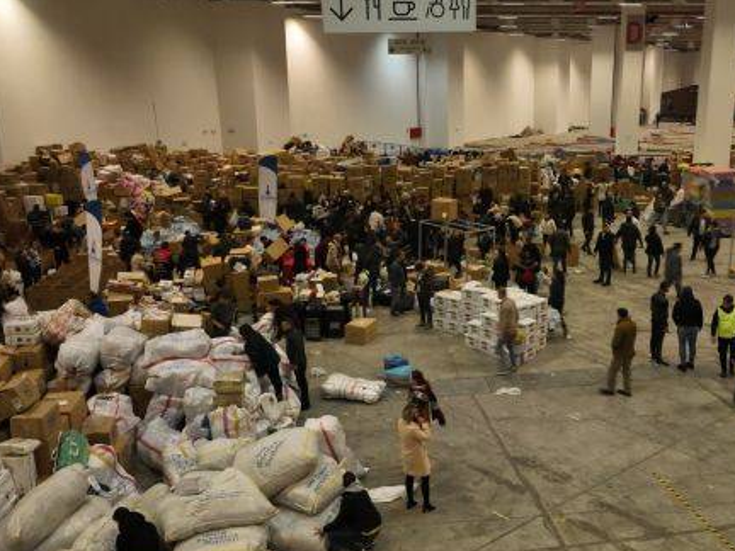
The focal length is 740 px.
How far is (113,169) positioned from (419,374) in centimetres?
1491

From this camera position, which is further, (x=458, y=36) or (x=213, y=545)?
(x=458, y=36)

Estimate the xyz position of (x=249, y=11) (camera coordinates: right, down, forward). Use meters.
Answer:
(-4.31, -9.74, 27.91)

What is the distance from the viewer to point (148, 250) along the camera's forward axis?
15.5m

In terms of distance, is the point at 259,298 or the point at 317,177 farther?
the point at 317,177

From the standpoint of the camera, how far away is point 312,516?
21.7ft

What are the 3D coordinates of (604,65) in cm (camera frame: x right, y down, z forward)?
(1225, -1087, 3748)

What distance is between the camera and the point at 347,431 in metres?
8.77

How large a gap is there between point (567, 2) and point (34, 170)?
18.2 meters

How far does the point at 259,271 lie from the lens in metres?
13.4

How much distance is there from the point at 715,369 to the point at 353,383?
16.9 feet

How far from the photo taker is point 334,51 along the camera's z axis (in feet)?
110

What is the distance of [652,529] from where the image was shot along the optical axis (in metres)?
6.57

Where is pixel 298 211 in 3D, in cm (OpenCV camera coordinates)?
(-164, -154, 1817)

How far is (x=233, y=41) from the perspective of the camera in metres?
27.6

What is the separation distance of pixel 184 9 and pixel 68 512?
904 inches

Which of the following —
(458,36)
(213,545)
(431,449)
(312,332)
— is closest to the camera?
(213,545)

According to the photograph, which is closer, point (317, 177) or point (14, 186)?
point (14, 186)

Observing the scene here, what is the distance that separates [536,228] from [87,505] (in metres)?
12.7

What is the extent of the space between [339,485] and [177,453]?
1.74 meters

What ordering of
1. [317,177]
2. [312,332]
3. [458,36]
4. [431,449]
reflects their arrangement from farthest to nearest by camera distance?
[458,36]
[317,177]
[312,332]
[431,449]

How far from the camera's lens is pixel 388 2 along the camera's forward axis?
1285cm

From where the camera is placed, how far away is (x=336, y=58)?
3365cm
